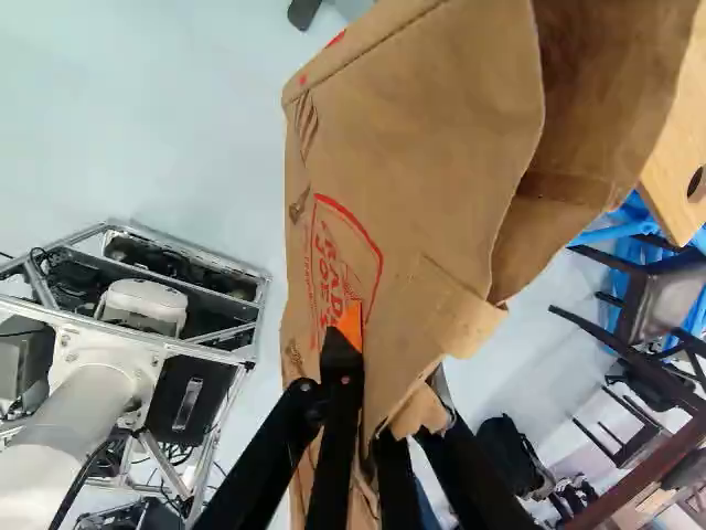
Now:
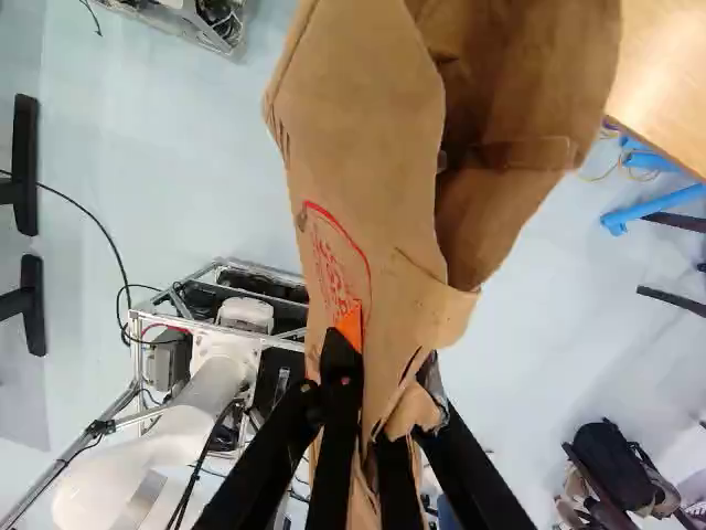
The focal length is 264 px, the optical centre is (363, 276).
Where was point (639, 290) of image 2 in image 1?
[550, 309]
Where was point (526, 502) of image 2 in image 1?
[430, 488]
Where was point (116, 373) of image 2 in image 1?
out of view
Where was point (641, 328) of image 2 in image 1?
[545, 340]
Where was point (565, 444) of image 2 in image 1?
hidden
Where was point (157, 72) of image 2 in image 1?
out of view
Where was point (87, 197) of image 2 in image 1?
out of view
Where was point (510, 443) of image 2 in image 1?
hidden
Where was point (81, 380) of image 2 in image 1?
out of view
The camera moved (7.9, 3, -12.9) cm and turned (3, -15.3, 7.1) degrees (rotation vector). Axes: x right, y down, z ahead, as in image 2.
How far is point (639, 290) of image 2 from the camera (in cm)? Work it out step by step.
In image 1: (550, 309)
Lens distortion: too large to triangulate
Depth ≈ 134.8 cm
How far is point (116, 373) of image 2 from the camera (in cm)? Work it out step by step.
In image 1: out of view, so can't triangulate
Depth ≈ 144.3 cm
